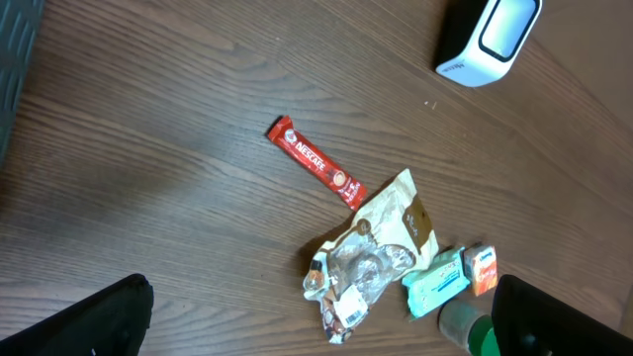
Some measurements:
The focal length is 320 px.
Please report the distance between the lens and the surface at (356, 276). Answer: 41.9cm.
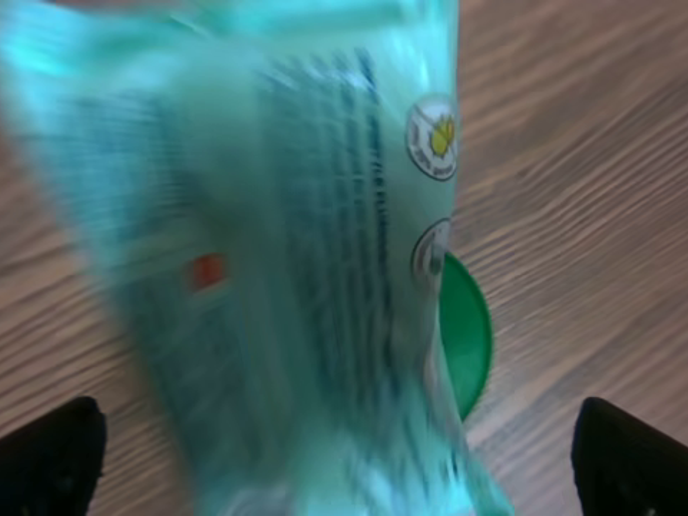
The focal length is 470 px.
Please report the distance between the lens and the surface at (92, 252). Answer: 17.9cm.
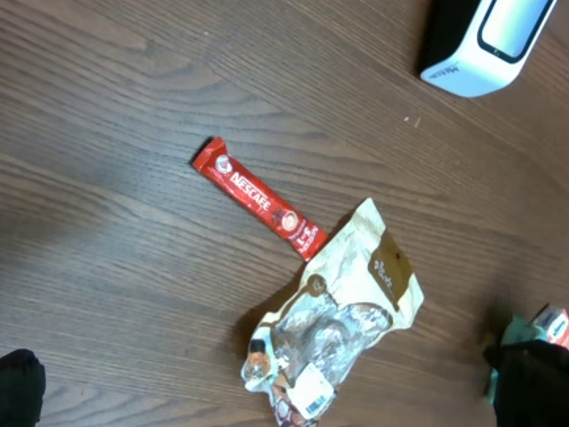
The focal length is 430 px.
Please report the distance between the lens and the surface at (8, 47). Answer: 29.0cm.
